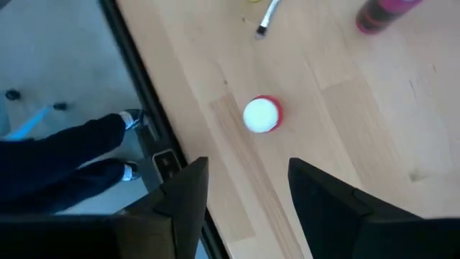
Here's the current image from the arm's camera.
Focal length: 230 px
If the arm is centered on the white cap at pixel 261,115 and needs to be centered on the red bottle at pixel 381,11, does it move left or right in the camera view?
right
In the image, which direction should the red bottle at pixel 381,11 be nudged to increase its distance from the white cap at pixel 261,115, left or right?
right
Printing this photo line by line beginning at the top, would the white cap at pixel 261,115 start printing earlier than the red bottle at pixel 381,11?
no
